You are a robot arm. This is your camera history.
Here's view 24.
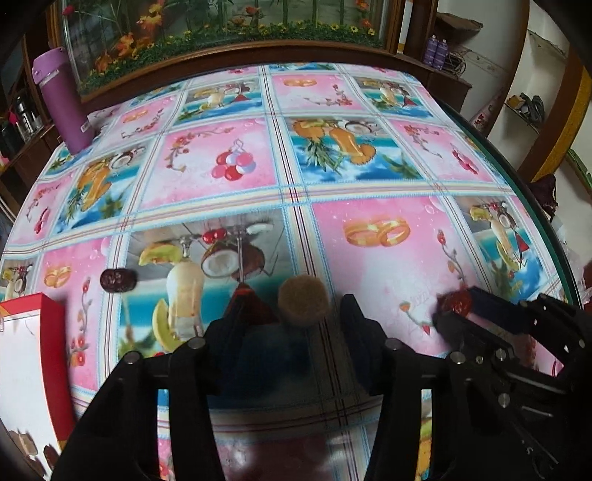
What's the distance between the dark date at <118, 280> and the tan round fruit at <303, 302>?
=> 0.119 metres
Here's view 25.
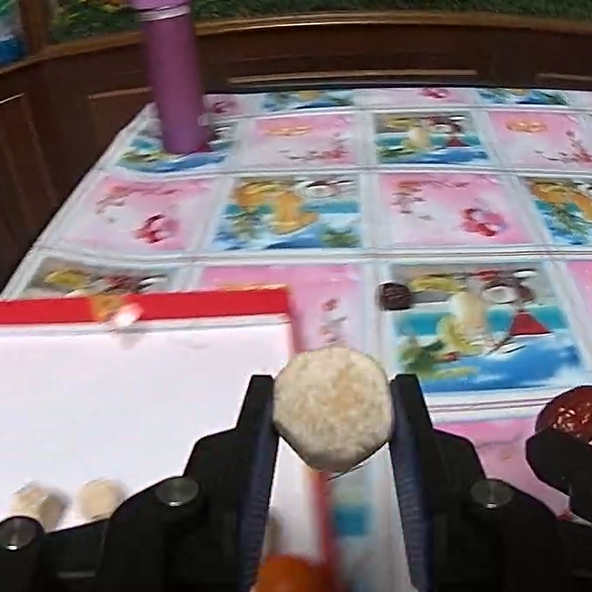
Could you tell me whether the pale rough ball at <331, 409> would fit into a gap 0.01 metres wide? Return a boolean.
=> false
